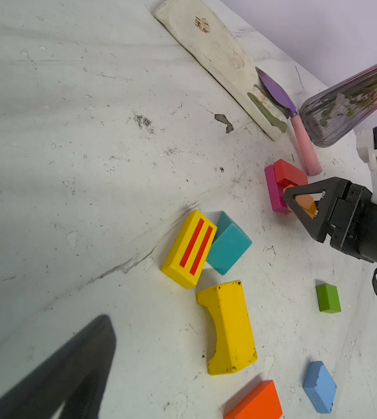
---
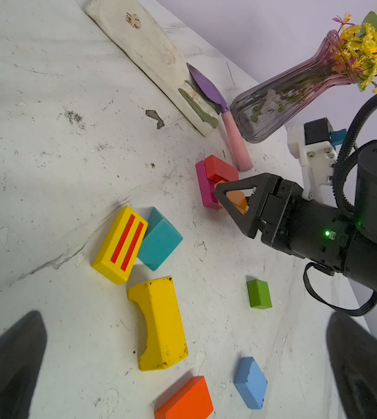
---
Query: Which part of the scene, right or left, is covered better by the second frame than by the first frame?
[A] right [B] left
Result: A
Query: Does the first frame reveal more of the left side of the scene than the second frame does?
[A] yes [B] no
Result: A
